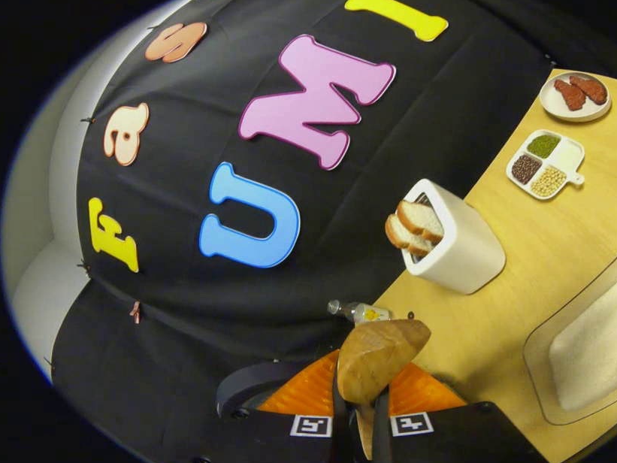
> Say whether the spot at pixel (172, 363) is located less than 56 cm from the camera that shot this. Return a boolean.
False
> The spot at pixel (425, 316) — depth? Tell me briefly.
Roughly 49.8 cm from the viewpoint.
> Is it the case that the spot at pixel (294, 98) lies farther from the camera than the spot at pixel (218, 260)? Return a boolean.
False
